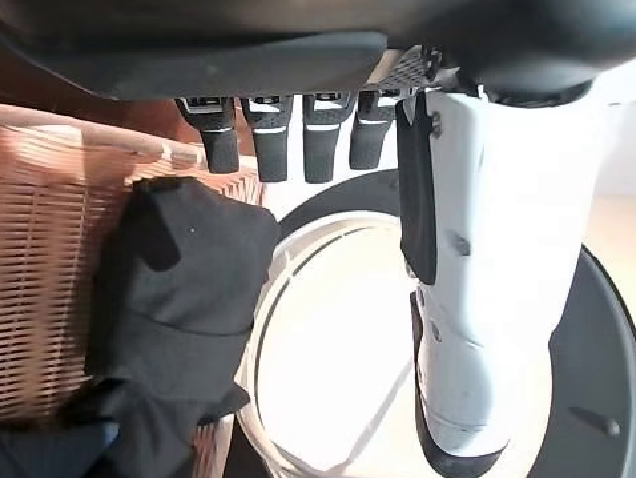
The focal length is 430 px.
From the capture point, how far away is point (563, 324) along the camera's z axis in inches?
11.70

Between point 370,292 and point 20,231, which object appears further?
point 370,292

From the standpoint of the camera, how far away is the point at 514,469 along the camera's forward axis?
0.911 ft

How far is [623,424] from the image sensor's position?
0.865ft

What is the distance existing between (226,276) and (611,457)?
0.796 feet

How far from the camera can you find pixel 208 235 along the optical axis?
25.9cm

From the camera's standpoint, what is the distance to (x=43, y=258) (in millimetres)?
260

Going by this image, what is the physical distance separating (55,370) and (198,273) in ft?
0.406

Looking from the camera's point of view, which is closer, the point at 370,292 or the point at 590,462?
the point at 590,462

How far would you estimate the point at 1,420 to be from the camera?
268 millimetres

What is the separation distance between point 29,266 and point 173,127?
5.05 inches

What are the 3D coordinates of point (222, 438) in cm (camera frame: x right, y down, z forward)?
(-7.1, 14.7, 32.7)

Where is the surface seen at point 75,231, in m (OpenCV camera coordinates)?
(-0.157, -0.005, 0.269)

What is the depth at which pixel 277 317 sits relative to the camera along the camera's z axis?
1.401 feet

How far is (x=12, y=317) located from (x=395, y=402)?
1.063 ft

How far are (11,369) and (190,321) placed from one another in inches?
4.67

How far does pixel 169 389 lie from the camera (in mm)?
266

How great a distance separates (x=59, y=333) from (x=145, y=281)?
0.079 metres

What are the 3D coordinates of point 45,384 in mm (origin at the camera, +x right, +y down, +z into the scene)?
(-179, 95, 281)

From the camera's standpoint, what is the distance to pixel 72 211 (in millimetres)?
265

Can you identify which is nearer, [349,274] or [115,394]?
[115,394]
